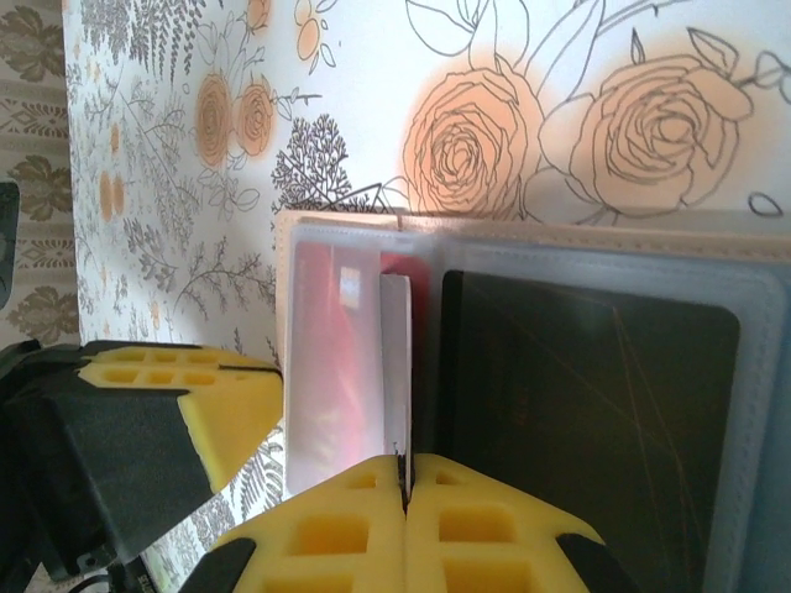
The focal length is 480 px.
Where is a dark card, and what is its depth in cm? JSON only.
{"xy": [586, 398], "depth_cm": 9.0}
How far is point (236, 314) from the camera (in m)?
0.208
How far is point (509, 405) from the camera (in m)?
0.104
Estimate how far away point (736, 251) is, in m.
0.072
